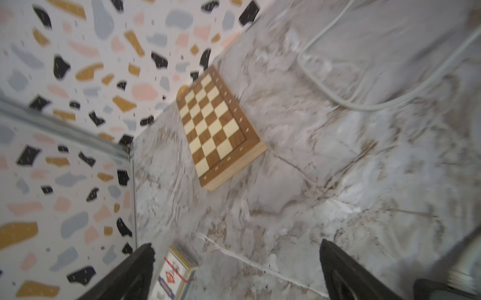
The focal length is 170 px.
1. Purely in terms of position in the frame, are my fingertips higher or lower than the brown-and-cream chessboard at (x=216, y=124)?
The fingertips are lower in the frame.
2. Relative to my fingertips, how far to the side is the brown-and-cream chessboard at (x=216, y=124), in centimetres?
Should be 3.8 centimetres to the left.
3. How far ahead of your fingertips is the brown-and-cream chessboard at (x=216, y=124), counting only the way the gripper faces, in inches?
8.8 inches.
